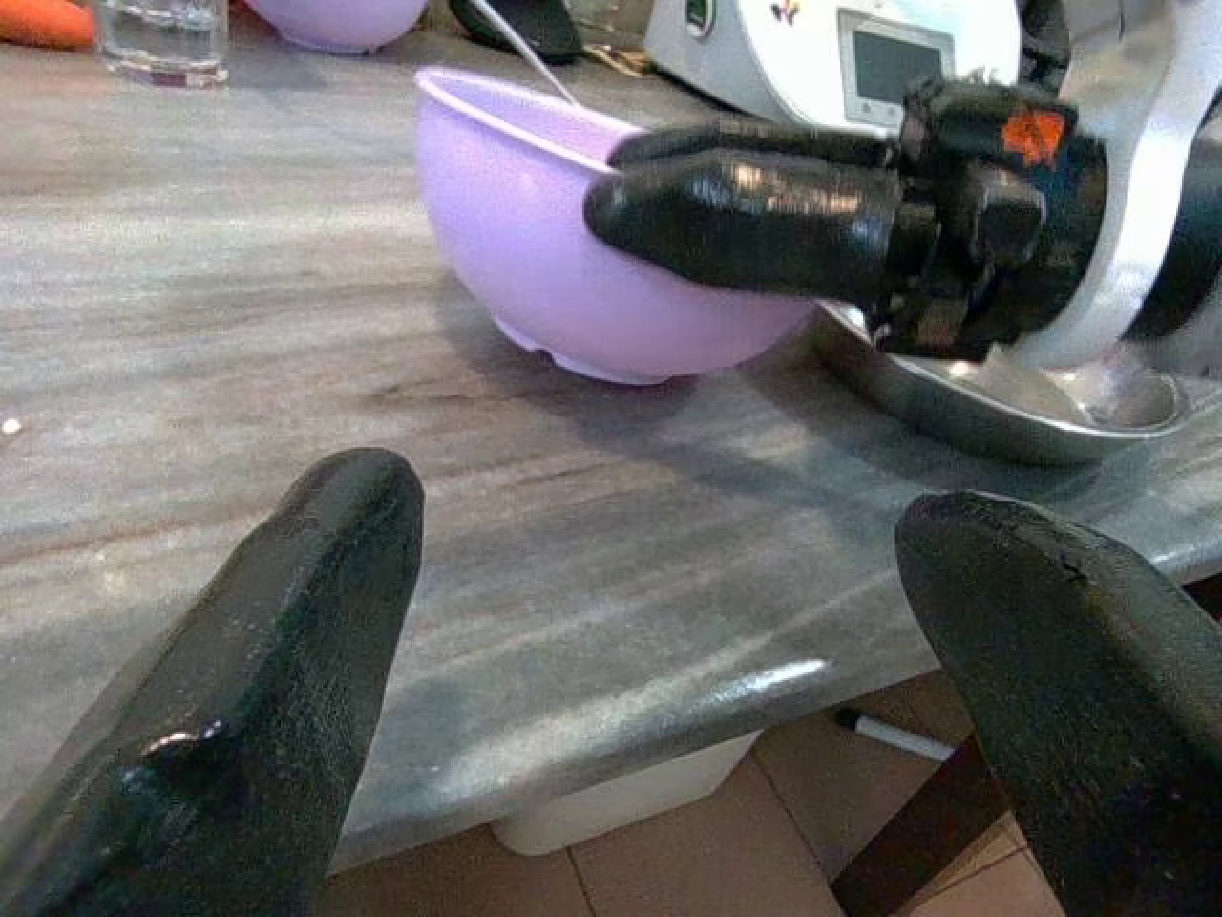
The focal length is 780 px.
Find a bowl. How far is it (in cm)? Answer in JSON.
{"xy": [510, 157], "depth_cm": 17.9}
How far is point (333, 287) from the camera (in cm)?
25.7
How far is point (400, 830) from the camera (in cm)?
12.8
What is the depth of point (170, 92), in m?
0.373
